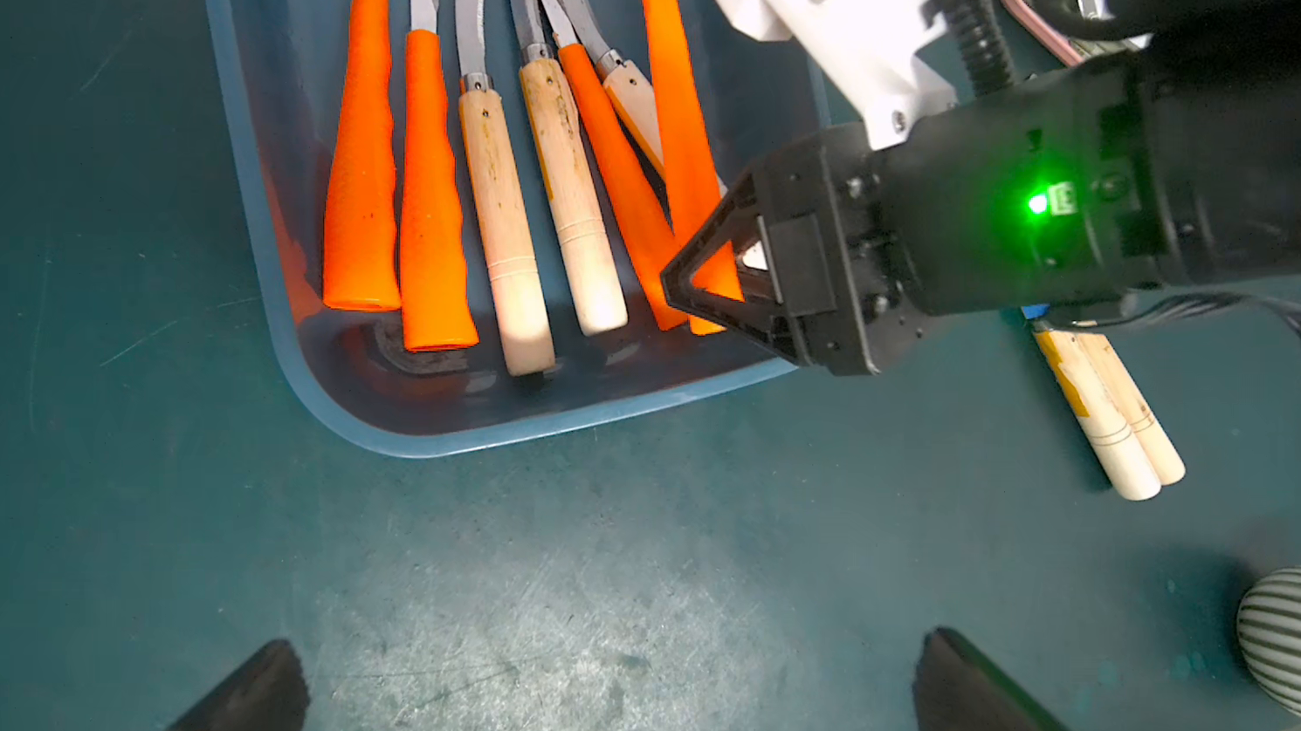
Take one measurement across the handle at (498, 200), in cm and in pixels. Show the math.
Actual size ≈ 12.9 cm
Opposite edges: (476, 90), (533, 373)
Apparent size = √((533 - 476)² + (373 - 90)²) = 289 px
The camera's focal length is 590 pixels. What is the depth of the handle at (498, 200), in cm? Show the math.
Depth = focal length · actual size / apparent size = 590 · 12.9 / 289 = 26.3 cm
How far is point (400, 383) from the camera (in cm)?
27.8
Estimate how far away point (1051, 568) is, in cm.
39.8
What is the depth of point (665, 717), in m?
0.309
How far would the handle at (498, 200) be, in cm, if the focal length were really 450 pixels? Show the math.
Depth = focal length · actual size / apparent size = 450 · 12.9 / 289 = 20.1 cm
